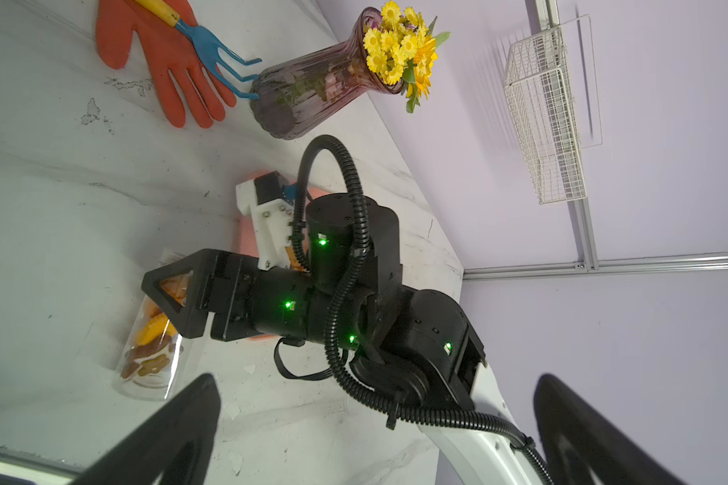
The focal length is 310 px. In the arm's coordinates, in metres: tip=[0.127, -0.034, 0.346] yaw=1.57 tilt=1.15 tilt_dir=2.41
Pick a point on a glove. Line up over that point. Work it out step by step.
Glove: at (169, 52)
Where the gripper would land: (65, 341)
Error right in the picture ≈ 0.025 m
Error up in the picture ≈ 0.293 m
Picture right, in the arm's axes = (cos(yaw), sin(yaw)) = (cos(1.57), sin(1.57)) = (0.001, 1.000)
Picture up, in the arm's axes = (-sin(yaw), cos(yaw)) = (-1.000, 0.001)
Move = error right × picture right + error up × picture up = 0.025 × (0.001, 1.000) + 0.293 × (-1.000, 0.001) = (-0.293, 0.025) m
Target = tip + move = (0.127, -0.034) + (-0.293, 0.025) = (-0.166, -0.009) m
Length of the move = √((-0.293)² + 0.025²) = 0.294 m
Lined up to begin with (within 0.02 m)? 0.294 ≥ 0.02, so no
